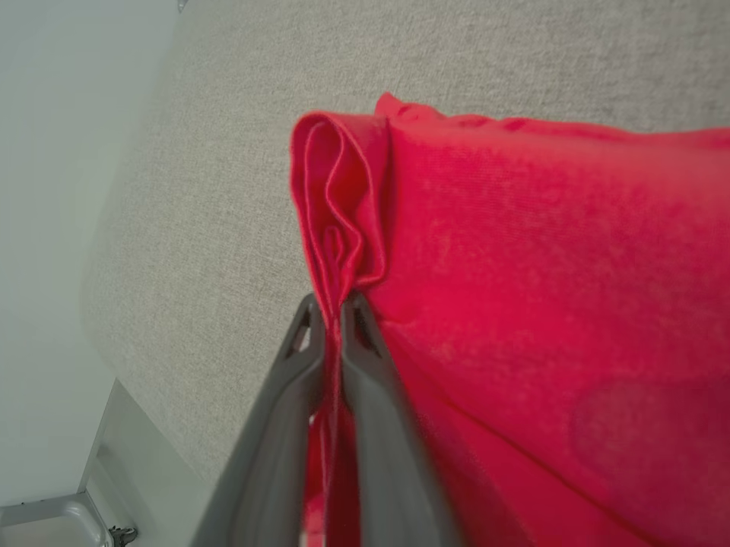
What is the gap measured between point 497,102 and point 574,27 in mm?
36

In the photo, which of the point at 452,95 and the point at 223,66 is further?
the point at 223,66

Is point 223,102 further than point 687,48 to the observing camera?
Yes

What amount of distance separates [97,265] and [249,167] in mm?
246

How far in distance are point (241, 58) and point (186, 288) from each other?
18.3cm

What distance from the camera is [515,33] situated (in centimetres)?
15.4

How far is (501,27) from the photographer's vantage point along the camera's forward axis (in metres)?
0.159

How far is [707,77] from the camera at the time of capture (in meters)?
0.117

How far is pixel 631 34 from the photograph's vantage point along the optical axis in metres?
0.131

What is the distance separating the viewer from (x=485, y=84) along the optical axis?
0.155 m

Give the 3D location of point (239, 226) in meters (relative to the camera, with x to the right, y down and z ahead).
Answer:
(-0.077, -0.029, 0.223)

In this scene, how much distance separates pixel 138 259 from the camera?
0.297 meters

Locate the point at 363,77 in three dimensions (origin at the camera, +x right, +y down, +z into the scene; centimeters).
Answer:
(-0.1, -10.3, 19.6)

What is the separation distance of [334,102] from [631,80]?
0.131m

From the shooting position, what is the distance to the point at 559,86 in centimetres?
13.9

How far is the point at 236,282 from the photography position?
8.47 inches

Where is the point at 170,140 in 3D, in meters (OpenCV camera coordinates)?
(-0.171, -0.118, 0.311)

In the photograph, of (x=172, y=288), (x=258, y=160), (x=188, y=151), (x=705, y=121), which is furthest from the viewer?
(x=188, y=151)

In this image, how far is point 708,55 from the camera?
11.8cm

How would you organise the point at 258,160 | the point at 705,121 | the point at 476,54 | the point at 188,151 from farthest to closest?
the point at 188,151
the point at 258,160
the point at 476,54
the point at 705,121

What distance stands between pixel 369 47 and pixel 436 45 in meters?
0.042

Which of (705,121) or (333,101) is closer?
(705,121)

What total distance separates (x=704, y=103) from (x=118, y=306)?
380 millimetres
